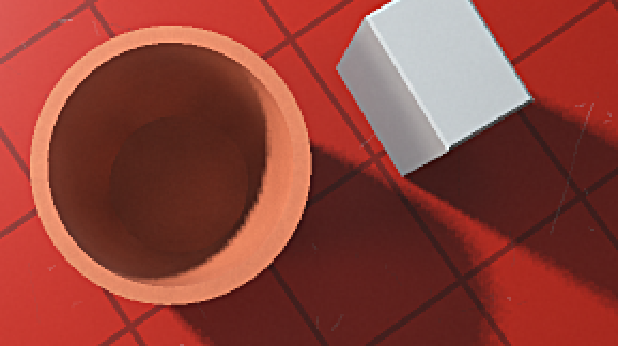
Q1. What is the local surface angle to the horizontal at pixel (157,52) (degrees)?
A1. 87

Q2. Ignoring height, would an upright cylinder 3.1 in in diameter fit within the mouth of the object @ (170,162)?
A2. nope

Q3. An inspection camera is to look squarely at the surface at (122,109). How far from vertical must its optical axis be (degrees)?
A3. 75

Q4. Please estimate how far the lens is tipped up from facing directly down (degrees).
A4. 8

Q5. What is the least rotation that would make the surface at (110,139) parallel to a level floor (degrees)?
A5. 71

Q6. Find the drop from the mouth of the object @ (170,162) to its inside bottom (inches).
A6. 2.0

